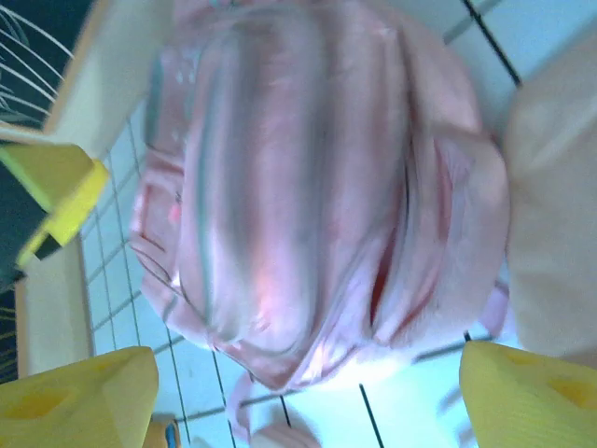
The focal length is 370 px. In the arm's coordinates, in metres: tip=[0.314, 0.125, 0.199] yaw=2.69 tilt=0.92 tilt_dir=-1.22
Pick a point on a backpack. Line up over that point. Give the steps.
Backpack: at (320, 223)
Spot straight below the gripper: (508, 307)
Gap right in the image: about -0.075 m
Gap up in the image: about 0.051 m
Image right, in the arm's axes = (cos(yaw), sin(yaw)) = (cos(2.69), sin(2.69)) = (-0.900, 0.436)
Image up, in the arm's axes = (-sin(yaw), cos(yaw)) = (-0.436, -0.900)
Move = gap right * image right + gap up * image up = -0.075 * (-0.900, 0.436) + 0.051 * (-0.436, -0.900) = (0.045, -0.079) m
Target = tip + move = (0.314, 0.125) + (0.045, -0.079) = (0.359, 0.046) m
Distance to move = sqrt(0.045^2 + (-0.079)^2) = 0.091 m
Lined up to begin with (within 0.02 m)? 0.091 >= 0.02, so no
